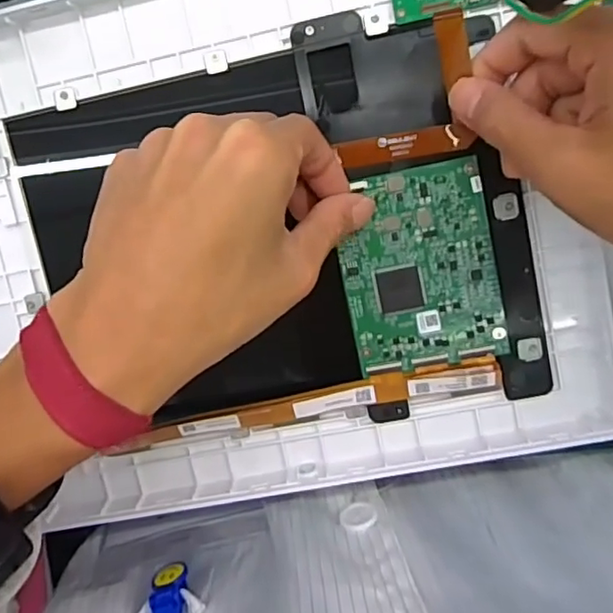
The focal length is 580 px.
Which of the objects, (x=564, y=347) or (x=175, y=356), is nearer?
(x=175, y=356)

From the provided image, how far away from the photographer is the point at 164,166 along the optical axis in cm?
19.8

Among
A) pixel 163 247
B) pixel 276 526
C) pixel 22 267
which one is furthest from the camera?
pixel 276 526

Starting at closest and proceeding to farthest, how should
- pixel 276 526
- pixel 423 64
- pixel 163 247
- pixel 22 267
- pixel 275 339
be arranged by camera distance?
1. pixel 163 247
2. pixel 423 64
3. pixel 22 267
4. pixel 276 526
5. pixel 275 339

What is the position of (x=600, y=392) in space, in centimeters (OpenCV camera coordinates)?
(14.2, 4.0, 30.5)

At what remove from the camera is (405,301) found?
28.0 centimetres

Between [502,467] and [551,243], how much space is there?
13.4 centimetres

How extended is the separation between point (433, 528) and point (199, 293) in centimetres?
18.8

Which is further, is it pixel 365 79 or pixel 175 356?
pixel 365 79

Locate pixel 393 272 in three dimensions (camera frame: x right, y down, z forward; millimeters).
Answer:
(40, -17, 276)

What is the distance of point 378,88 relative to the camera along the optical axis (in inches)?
10.15

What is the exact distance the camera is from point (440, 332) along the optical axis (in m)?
0.28

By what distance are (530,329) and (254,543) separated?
0.18m

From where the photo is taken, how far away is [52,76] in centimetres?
25.7

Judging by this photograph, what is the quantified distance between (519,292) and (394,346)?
6.4cm

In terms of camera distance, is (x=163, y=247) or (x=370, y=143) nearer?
(x=163, y=247)

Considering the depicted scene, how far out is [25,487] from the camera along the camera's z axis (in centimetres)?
19.9

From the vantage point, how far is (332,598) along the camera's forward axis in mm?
258

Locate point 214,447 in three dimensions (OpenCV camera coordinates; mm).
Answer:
(-49, 72, 309)

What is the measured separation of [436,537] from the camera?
303mm

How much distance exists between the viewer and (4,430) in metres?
0.20

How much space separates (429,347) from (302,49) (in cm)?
15.1

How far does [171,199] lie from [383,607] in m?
0.19
